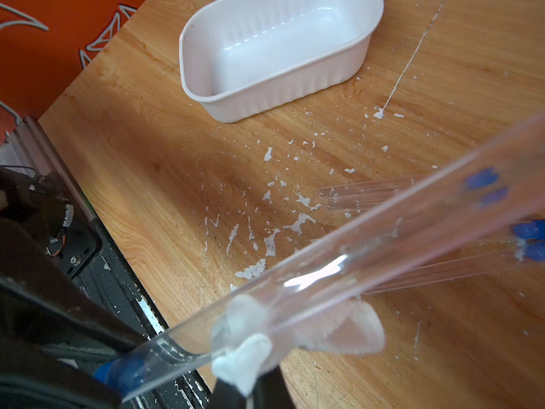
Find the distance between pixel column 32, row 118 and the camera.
45.5 centimeters
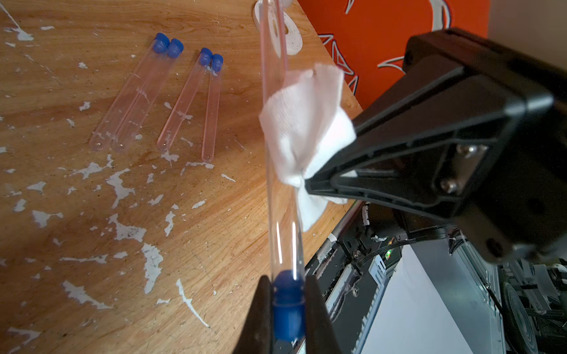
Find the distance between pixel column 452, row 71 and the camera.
9.0 centimeters
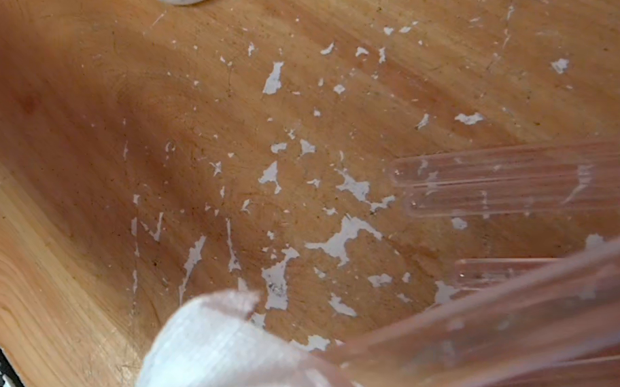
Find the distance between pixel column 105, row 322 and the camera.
24.6 centimeters
